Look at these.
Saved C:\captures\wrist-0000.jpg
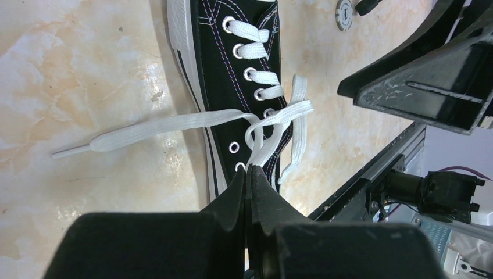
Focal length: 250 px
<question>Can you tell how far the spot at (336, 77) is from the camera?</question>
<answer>Maybe 33.4 cm.</answer>
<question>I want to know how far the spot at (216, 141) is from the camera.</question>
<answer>It's roughly 18.0 cm from the lens.</answer>
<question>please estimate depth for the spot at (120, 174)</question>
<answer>Close to 16.3 cm.</answer>
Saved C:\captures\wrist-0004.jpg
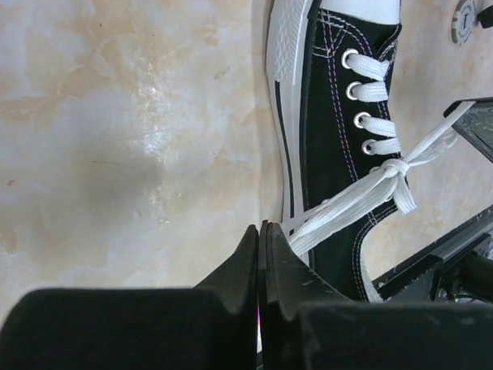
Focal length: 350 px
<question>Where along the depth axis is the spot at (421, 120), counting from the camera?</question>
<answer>It's 31.9 cm away.</answer>
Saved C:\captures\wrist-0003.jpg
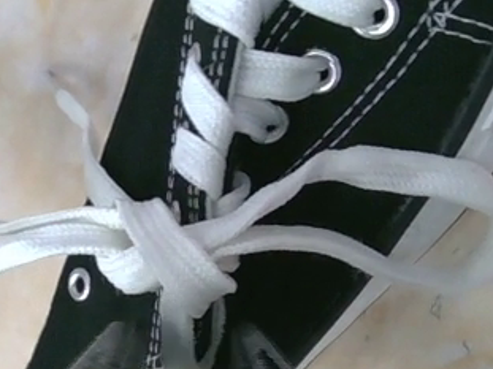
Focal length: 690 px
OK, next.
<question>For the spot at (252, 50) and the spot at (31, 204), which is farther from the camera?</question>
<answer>The spot at (31, 204).</answer>
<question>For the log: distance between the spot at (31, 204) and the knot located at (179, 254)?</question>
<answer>Approximately 12.1 cm.</answer>
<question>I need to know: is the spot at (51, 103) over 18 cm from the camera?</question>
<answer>Yes.</answer>
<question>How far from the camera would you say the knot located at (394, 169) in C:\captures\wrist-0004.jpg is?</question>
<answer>18.6 cm.</answer>
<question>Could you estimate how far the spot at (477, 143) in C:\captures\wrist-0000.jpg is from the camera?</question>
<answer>That's 65.9 cm.</answer>
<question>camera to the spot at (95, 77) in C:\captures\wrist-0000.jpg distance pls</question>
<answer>The spot at (95, 77) in C:\captures\wrist-0000.jpg sits about 14.4 cm away.</answer>
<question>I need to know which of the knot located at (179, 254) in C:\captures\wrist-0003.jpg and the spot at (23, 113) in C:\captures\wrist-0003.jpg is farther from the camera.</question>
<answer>The farther one is the spot at (23, 113) in C:\captures\wrist-0003.jpg.</answer>
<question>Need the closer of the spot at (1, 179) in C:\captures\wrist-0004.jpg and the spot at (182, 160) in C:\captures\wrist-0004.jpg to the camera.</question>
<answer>The spot at (1, 179) in C:\captures\wrist-0004.jpg, by the look of it.</answer>
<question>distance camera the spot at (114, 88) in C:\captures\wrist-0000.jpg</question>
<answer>Depth: 15.2 cm.</answer>
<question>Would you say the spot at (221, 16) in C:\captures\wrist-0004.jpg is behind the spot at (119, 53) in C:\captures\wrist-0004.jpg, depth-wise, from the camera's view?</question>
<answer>Yes.</answer>
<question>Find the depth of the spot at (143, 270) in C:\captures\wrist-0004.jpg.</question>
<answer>I'd say 18.0 cm.</answer>
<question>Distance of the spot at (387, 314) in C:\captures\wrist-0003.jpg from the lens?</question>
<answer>17.2 cm.</answer>
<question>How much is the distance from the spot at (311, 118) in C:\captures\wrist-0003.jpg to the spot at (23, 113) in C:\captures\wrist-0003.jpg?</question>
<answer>I get 12.6 cm.</answer>
